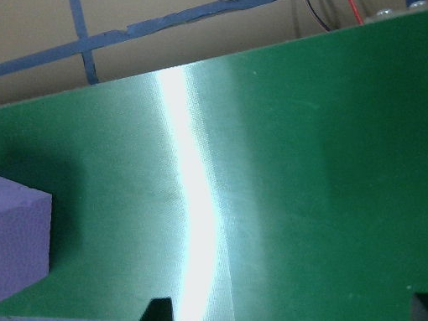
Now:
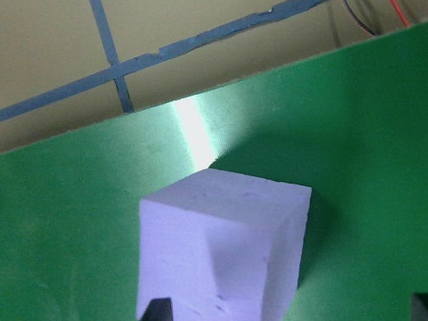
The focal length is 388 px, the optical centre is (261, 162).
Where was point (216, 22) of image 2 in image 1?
[184, 5]
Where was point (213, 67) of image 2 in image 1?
[179, 49]
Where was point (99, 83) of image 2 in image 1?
[66, 55]
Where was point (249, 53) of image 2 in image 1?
[214, 38]
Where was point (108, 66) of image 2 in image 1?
[76, 39]
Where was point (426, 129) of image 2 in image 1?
[362, 123]
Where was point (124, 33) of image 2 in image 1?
[94, 8]
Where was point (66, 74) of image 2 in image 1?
[34, 43]
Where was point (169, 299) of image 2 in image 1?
on the gripper
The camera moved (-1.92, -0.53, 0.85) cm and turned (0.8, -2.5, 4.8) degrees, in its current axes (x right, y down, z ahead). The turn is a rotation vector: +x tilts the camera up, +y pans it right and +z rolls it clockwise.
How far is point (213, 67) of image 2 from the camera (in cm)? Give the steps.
Same point in image 1: (179, 49)
Lens distortion: small
Corrected for the turn = (179, 49) rotated by (-0.8, 2.5, -4.8) degrees = (188, 62)
Parallax in x = 188 - 213 = -25 px
Pixels from centre = 188 - 261 = -73 px
Depth = (focal length · move right - pixels from centre · move ahead) / parallax = (388 · (-1.92) - (-73) · 0.85) / (-25) = (-744.96 - (-62.05)) / (-25) = -682.91 / (-25) = 27.3 cm
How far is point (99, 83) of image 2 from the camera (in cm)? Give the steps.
Same point in image 1: (66, 55)
Lens distortion: small
Corrected for the turn = (66, 55) rotated by (-0.8, 2.5, -4.8) degrees = (80, 79)
Parallax in x = 80 - 99 = -19 px
Pixels from centre = 80 - 261 = -181 px
Depth = (focal length · move right - pixels from centre · move ahead) / parallax = (388 · (-1.92) - (-181) · 0.85) / (-19) = (-744.96 - (-153.85)) / (-19) = -591.11 / (-19) = 31.1 cm
